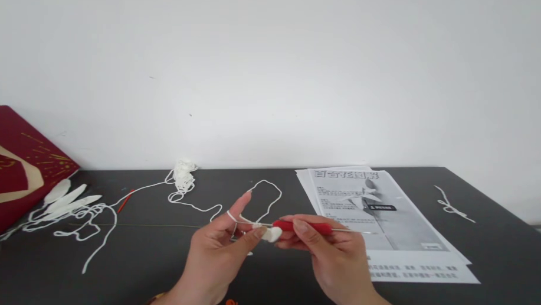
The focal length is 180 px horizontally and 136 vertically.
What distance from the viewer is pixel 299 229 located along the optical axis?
0.196 metres

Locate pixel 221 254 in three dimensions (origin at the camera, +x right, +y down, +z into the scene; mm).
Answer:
(-48, 132, 167)

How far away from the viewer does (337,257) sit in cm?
17.0

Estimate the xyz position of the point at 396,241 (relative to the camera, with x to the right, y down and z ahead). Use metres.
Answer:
(0.229, 0.215, 0.327)

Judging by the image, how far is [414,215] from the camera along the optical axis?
38.3 cm

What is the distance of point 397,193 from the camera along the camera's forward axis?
1.440 feet

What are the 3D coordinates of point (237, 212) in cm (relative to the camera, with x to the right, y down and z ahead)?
(-4.1, 9.6, 21.2)

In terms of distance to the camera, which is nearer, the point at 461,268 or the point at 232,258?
the point at 232,258

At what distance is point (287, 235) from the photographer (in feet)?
0.671

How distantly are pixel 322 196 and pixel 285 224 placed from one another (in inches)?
8.78

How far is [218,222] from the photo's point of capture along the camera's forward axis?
19.9cm

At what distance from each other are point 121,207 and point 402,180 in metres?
0.663

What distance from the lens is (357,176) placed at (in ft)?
1.565

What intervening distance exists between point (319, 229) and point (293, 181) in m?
0.246

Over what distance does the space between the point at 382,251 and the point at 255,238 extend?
25.5 cm

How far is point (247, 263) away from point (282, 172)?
264mm

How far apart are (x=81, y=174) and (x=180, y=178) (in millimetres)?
256

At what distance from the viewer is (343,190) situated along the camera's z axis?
426mm

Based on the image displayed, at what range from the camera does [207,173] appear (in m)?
0.452

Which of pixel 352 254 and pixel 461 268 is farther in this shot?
pixel 461 268
